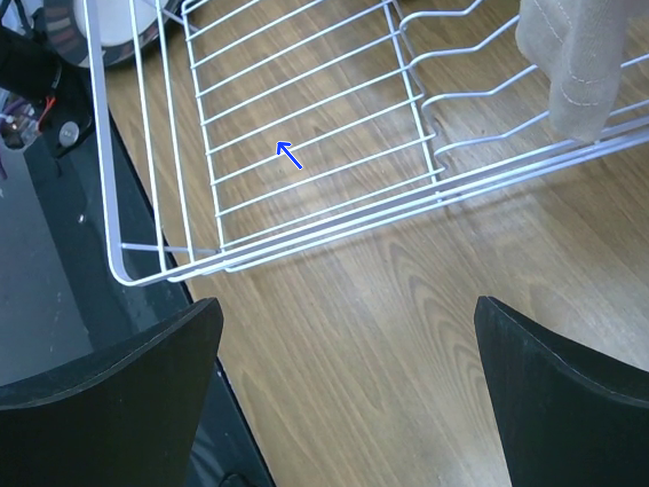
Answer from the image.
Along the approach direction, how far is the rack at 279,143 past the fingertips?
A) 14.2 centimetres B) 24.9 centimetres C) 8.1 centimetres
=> B) 24.9 centimetres
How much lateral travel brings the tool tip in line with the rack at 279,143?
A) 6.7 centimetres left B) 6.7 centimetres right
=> A) 6.7 centimetres left
